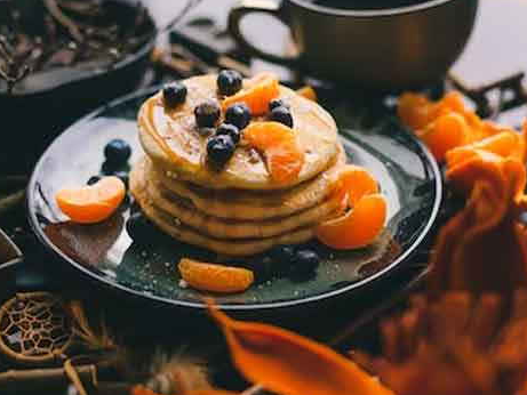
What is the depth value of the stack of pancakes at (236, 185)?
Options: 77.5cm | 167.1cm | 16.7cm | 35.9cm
77.5cm
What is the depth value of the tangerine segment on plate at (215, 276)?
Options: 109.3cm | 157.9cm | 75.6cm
75.6cm
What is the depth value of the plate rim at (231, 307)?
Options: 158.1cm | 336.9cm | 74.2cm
74.2cm
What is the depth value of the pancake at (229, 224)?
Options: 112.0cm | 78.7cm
78.7cm
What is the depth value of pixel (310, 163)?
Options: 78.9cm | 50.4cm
78.9cm
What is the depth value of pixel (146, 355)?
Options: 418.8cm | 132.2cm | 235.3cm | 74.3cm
74.3cm
